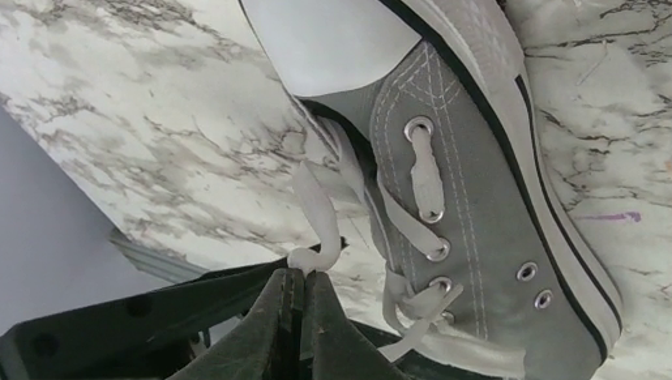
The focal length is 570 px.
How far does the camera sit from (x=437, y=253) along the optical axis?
0.683 feet

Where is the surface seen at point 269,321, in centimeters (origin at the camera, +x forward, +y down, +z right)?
(10.1, 2.4, -1.2)

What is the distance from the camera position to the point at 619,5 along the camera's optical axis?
16.6 centimetres

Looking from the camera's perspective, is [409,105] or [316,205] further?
[316,205]

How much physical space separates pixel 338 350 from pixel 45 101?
1.525 feet

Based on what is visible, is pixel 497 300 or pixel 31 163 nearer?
pixel 497 300

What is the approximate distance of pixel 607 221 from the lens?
0.769ft

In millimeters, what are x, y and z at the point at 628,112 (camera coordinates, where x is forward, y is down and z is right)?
(191, -26, 98)

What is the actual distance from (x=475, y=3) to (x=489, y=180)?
58 millimetres

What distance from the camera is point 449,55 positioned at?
17.0 cm

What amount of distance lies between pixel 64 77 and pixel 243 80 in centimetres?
19.3

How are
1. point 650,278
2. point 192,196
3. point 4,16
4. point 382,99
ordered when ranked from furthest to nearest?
point 192,196, point 4,16, point 650,278, point 382,99

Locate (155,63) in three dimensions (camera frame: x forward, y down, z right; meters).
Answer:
(0.328, -0.073, -0.105)

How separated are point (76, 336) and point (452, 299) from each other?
134 mm

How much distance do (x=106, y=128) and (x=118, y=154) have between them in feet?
0.117

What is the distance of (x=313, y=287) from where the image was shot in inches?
4.87

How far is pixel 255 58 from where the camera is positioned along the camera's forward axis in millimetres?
276

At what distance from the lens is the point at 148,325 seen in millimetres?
196

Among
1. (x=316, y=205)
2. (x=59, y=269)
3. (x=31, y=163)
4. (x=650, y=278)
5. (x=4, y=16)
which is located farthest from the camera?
(x=59, y=269)

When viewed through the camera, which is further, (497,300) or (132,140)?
(132,140)

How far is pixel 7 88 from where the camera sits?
19.54 inches

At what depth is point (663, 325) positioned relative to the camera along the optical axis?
0.267m

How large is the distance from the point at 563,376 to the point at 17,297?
0.606m
